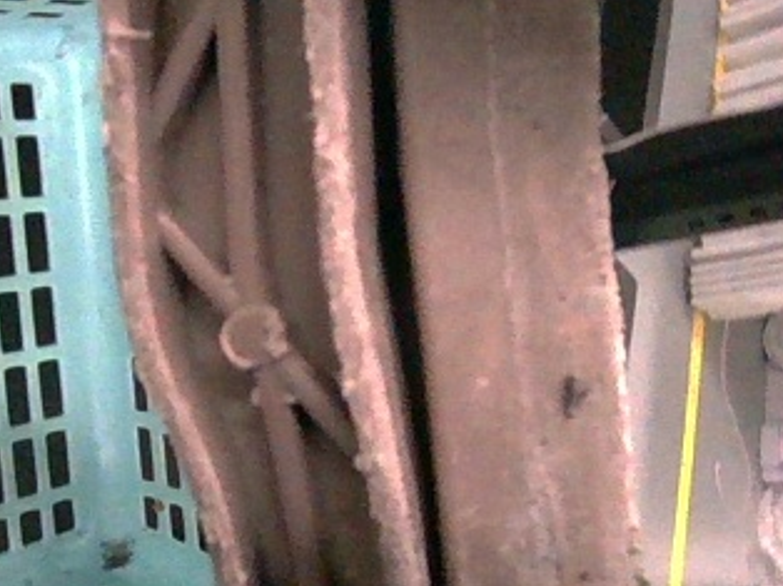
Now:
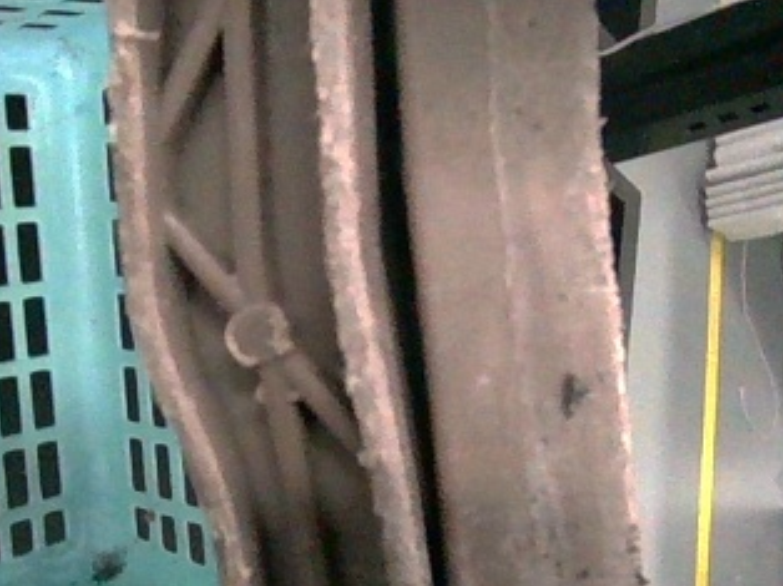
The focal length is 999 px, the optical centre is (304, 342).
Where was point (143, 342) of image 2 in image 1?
moved
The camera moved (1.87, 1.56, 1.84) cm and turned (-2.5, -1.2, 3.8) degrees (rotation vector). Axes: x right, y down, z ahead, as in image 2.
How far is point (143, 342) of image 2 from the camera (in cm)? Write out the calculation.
In image 1: it moved, so can't triangulate
Depth: about 7.5 cm
